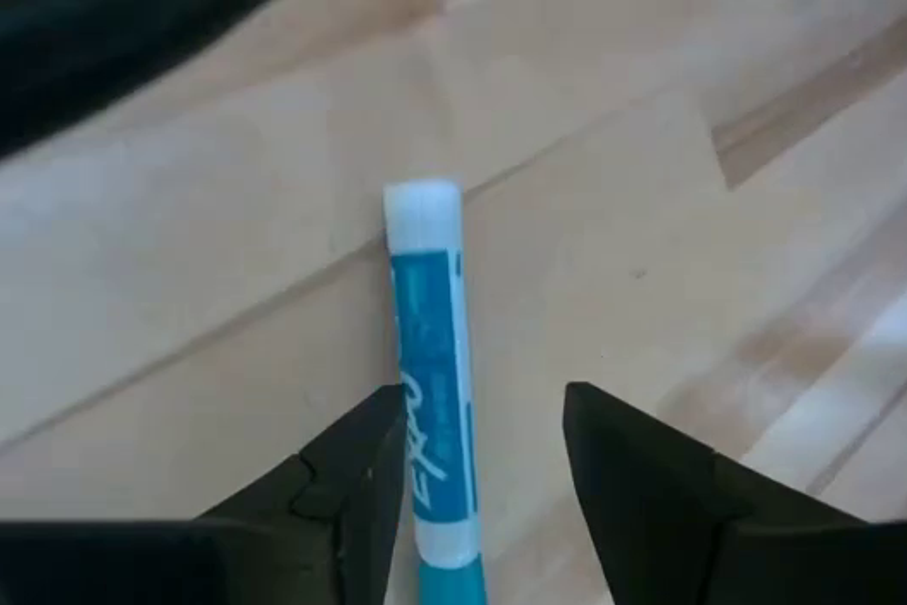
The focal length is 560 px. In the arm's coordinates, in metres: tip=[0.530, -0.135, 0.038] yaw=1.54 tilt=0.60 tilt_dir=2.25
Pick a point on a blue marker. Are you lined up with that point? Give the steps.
Blue marker: at (423, 205)
Spot straight below the gripper: (439, 399)
Gap right in the image ≈ -0.004 m
Gap up in the image ≈ 0.045 m
Image right, in the arm's axes = (cos(yaw), sin(yaw)) = (cos(1.54), sin(1.54)) = (0.031, 1.000)
Image up, in the arm's axes = (-sin(yaw), cos(yaw)) = (-1.000, 0.031)
Move = gap right × image right + gap up × image up = -0.004 × (0.031, 1.000) + 0.045 × (-1.000, 0.031) = (-0.045, -0.003) m
Target = tip + move = (0.530, -0.135) + (-0.045, -0.003) = (0.485, -0.138) m
Distance to move = √((-0.045)² + (-0.003)²) = 0.045 m
Lined up (within 0.02 m)? 0.045 ≥ 0.02, so no
